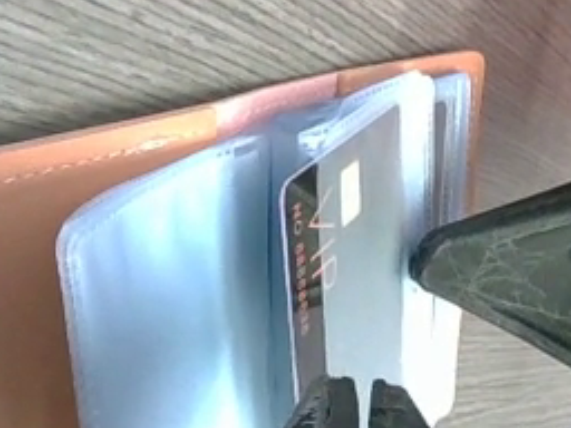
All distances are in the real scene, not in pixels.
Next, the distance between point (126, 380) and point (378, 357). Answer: roughly 77 mm
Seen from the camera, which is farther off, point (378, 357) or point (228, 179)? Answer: Point (378, 357) sits farther back.
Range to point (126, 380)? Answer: Somewhere near 135 mm.
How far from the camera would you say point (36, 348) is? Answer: Around 131 mm.
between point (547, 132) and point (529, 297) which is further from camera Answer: Point (547, 132) is the farther one.
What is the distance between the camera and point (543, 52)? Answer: Roughly 272 mm from the viewpoint.
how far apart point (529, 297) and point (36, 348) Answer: Roughly 113 mm in a straight line.
